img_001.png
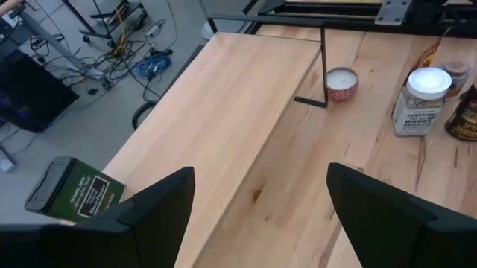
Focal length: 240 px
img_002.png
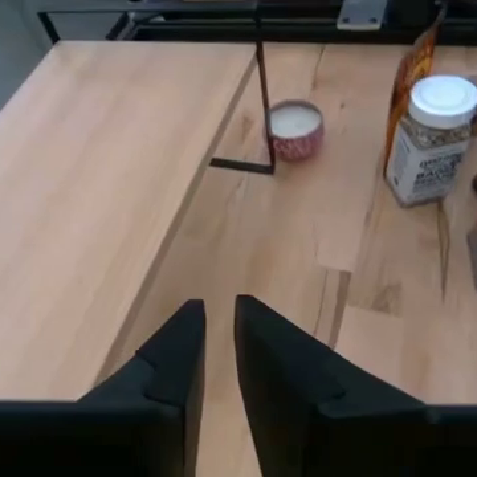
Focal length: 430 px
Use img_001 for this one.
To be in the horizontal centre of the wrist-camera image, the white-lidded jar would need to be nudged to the left.
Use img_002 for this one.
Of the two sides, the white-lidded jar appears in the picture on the right.
